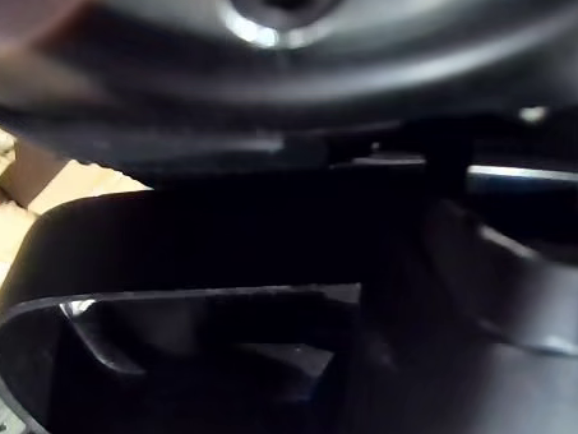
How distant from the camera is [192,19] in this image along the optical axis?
0.045 m

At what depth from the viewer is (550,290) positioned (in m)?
0.041

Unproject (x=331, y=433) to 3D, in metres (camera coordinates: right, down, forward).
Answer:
(0.011, 0.056, 0.094)

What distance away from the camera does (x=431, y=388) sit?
0.160 feet

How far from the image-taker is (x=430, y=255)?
5.2 cm

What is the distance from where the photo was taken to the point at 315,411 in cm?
11.0

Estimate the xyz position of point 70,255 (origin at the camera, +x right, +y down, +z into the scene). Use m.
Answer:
(-0.058, 0.010, 0.099)

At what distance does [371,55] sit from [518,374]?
4.0 centimetres

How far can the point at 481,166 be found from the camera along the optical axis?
54 millimetres

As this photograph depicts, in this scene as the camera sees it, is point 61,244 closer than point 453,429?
No

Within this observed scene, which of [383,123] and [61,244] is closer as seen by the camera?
[383,123]

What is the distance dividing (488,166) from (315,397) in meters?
0.103

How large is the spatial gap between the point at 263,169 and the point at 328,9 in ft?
0.112

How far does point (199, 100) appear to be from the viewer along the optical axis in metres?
0.052

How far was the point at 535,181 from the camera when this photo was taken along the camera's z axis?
54 millimetres

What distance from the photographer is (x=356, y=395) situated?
6.4 centimetres

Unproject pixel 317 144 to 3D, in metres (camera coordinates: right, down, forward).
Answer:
(0.005, -0.012, 0.067)

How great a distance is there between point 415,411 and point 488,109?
42 millimetres

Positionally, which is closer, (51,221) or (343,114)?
(343,114)

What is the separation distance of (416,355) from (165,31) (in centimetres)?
5.1

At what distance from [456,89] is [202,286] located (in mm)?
65
